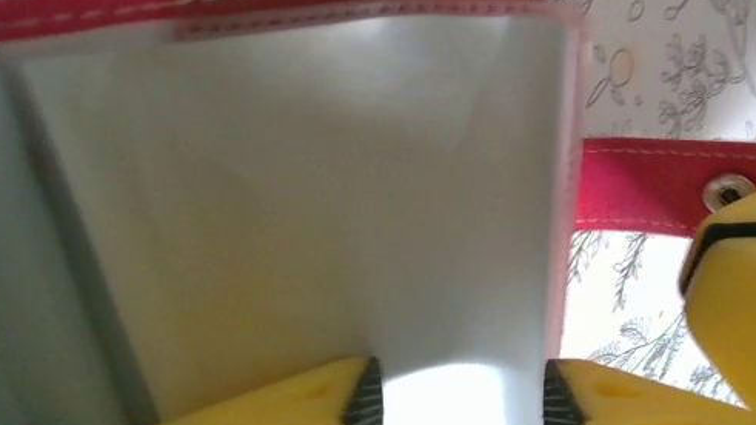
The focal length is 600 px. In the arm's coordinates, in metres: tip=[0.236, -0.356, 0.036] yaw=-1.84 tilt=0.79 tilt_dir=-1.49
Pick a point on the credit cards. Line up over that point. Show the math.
Credit cards: pixel (297, 182)
Where the gripper would land: (411, 353)
Offset right in the picture ≈ -0.019 m
Offset up in the picture ≈ 0.034 m
Picture right, in the arm's axes = (cos(yaw), sin(yaw)) = (cos(-1.84), sin(-1.84)) = (-0.266, -0.964)
Picture up, in the arm's axes = (-sin(yaw), cos(yaw)) = (0.964, -0.266)
Move = offset right · picture right + offset up · picture up = -0.019 · (-0.266, -0.964) + 0.034 · (0.964, -0.266) = (0.038, 0.009) m
Target = tip + move = (0.236, -0.356) + (0.038, 0.009) = (0.274, -0.347) m
Length of the move = √(0.038² + 0.009²) = 0.039 m
Already lined up (within 0.02 m)? 0.039 ≥ 0.02, so no
